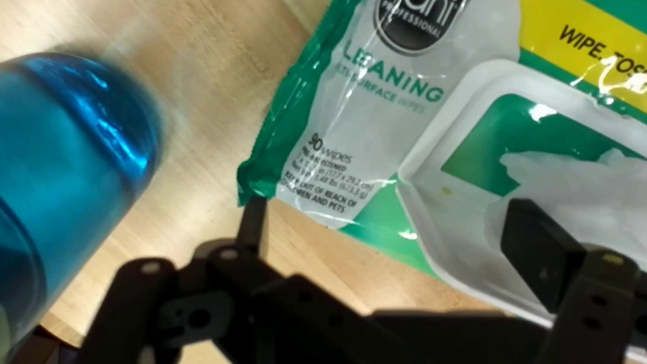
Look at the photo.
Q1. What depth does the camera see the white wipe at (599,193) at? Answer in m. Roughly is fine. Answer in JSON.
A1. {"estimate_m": 0.16}

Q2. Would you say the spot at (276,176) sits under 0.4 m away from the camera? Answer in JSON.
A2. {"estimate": true}

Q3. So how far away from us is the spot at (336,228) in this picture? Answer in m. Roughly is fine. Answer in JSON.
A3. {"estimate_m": 0.20}

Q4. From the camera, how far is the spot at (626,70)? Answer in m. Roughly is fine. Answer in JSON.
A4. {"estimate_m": 0.16}

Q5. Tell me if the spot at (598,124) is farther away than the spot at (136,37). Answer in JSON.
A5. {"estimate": false}

